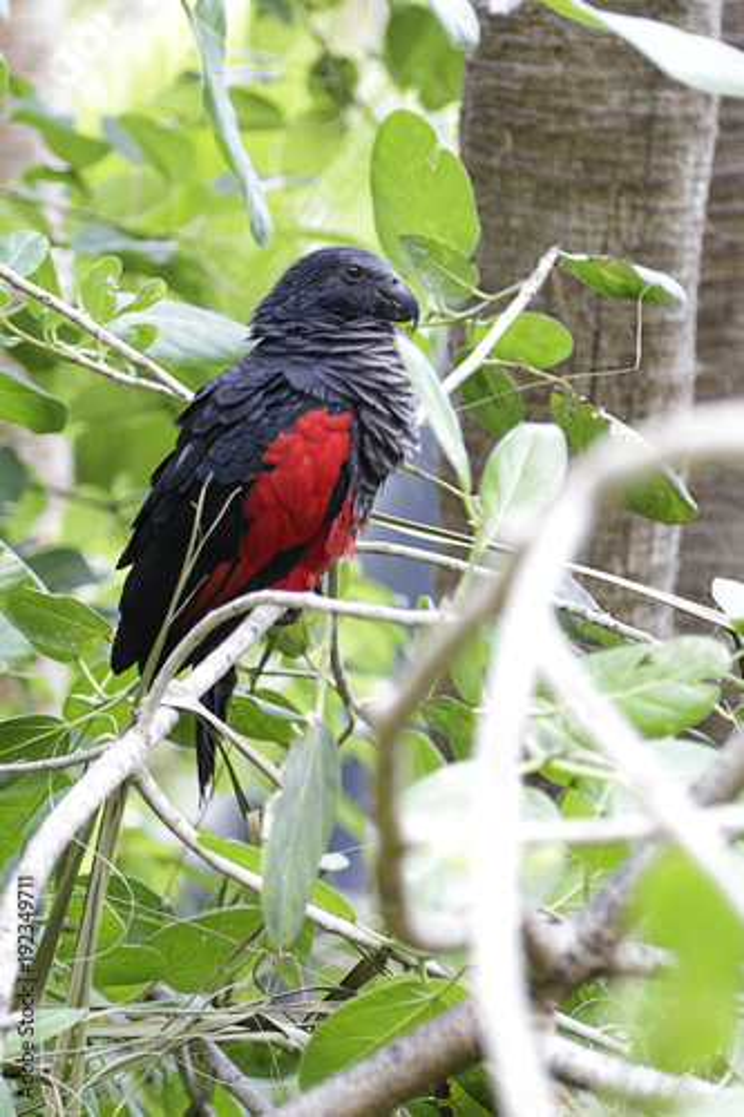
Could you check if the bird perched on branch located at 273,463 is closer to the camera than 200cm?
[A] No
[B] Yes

[B] Yes

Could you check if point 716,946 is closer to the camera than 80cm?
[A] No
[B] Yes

[B] Yes

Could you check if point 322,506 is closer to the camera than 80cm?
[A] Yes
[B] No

[B] No

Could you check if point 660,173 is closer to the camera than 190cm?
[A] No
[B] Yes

[B] Yes

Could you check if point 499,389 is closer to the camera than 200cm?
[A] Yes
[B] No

[A] Yes

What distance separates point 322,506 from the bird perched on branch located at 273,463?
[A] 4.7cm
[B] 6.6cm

[A] 4.7cm

